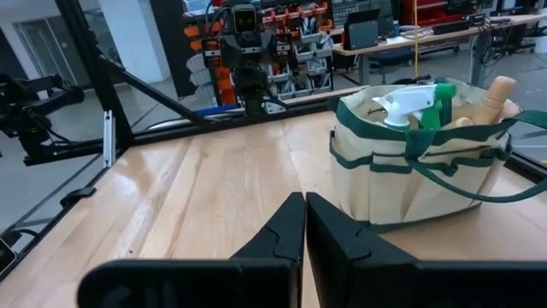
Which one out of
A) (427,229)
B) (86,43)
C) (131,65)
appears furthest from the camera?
(131,65)

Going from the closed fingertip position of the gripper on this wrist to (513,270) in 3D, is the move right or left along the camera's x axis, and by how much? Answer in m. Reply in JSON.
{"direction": "right", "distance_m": 0.019}

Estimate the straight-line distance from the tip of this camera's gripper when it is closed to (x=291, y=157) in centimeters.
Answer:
44.1

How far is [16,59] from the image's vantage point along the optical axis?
4471mm

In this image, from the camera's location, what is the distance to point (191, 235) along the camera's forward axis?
38.9cm

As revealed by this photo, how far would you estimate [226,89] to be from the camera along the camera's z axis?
2725mm

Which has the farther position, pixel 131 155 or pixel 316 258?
pixel 131 155

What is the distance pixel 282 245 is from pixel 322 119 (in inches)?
26.36

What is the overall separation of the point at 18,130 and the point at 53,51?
213.58 inches

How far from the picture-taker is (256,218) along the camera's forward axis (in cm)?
39.9

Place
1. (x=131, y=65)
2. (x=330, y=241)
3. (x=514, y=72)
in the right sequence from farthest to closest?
(x=131, y=65), (x=514, y=72), (x=330, y=241)

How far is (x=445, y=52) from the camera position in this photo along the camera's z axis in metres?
4.605

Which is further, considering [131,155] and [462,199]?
[131,155]

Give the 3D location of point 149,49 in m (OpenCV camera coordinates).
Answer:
(-2.294, -1.971, 5.046)

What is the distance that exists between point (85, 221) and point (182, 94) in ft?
13.242

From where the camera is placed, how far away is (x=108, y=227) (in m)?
0.436

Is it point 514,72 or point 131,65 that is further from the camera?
point 131,65

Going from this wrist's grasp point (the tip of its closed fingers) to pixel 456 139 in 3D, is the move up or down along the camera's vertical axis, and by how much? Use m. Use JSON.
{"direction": "up", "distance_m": 0.034}

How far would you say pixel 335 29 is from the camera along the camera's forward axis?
2222 mm

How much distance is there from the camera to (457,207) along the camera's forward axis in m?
0.320

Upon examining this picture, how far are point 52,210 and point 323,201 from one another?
9.317ft

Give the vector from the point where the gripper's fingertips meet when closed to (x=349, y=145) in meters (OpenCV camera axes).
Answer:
(0.072, -0.031, 0.198)

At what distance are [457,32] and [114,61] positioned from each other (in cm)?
256.7

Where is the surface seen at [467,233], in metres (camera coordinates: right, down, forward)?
(0.220, 0.089, 0.313)

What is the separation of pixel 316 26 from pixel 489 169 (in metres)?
2.151

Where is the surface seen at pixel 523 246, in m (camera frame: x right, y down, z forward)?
(0.261, 0.095, 0.287)

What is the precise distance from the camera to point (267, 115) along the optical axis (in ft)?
2.474
